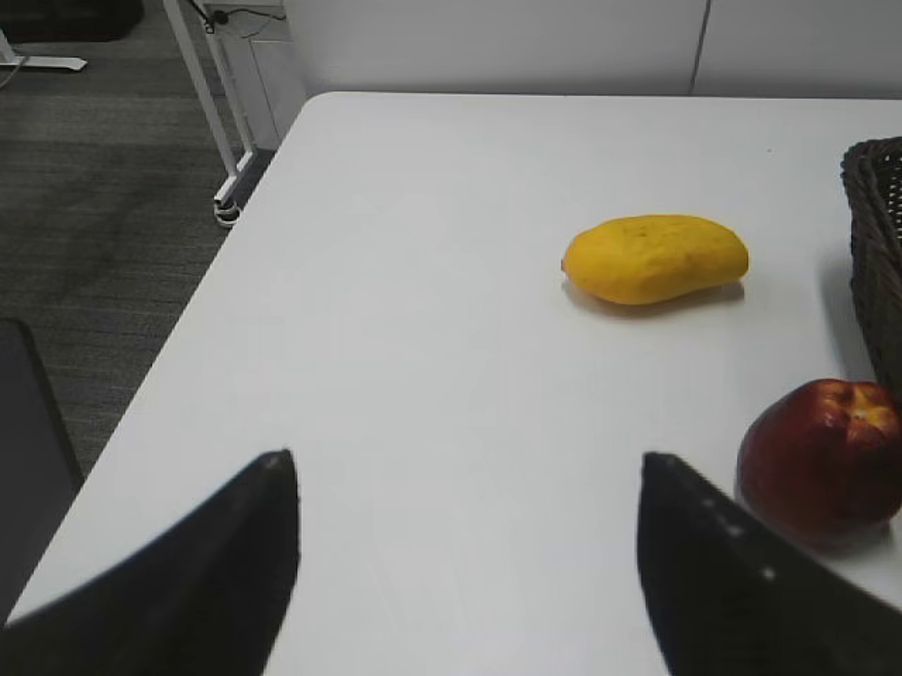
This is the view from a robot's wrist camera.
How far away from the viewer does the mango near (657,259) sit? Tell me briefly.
The z-distance from the camera to the mango near (657,259) is 44.2 centimetres.

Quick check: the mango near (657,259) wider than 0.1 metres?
no

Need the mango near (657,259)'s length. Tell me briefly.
The physical length of the mango near (657,259) comes to roughly 12.1 centimetres.

